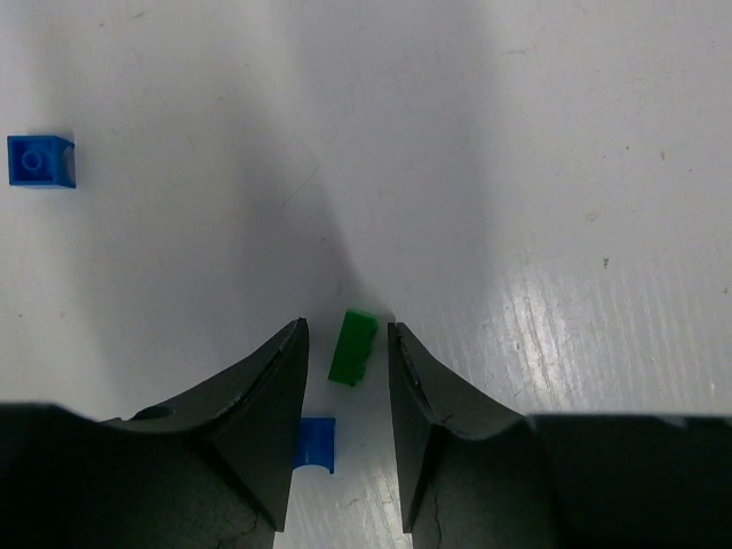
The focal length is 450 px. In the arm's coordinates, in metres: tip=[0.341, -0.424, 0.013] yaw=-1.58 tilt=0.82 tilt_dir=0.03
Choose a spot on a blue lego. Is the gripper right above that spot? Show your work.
Blue lego: at (39, 159)
Spot straight below the gripper: (346, 330)
Offset right in the image ≈ -0.099 m
Offset up in the image ≈ 0.055 m
Image right, in the arm's axes = (cos(yaw), sin(yaw)) = (cos(-1.58), sin(-1.58)) = (-0.009, -1.000)
Image up, in the arm's axes = (-sin(yaw), cos(yaw)) = (1.000, -0.009)
Move = offset right · image right + offset up · image up = -0.099 · (-0.009, -1.000) + 0.055 · (1.000, -0.009) = (0.056, 0.099) m
Target = tip + move = (0.341, -0.424) + (0.056, 0.099) = (0.397, -0.325) m
Distance to move = √(0.056² + 0.099²) = 0.114 m
Lined up (within 0.02 m)? 0.114 ≥ 0.02, so no
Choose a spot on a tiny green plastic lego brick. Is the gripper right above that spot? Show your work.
Tiny green plastic lego brick: at (359, 326)
Spot straight below the gripper: (346, 330)
Offset right in the image ≈ 0.005 m
Offset up in the image ≈ 0.002 m
Image right, in the arm's axes = (cos(yaw), sin(yaw)) = (cos(-1.58), sin(-1.58)) = (-0.009, -1.000)
Image up, in the arm's axes = (-sin(yaw), cos(yaw)) = (1.000, -0.009)
Move = offset right · image right + offset up · image up = 0.005 · (-0.009, -1.000) + 0.002 · (1.000, -0.009) = (0.002, -0.005) m
Target = tip + move = (0.341, -0.424) + (0.002, -0.005) = (0.343, -0.429) m
Distance to move = √(0.002² + (-0.005)²) = 0.005 m
Lined up (within 0.02 m)? 0.005 < 0.02, so yes
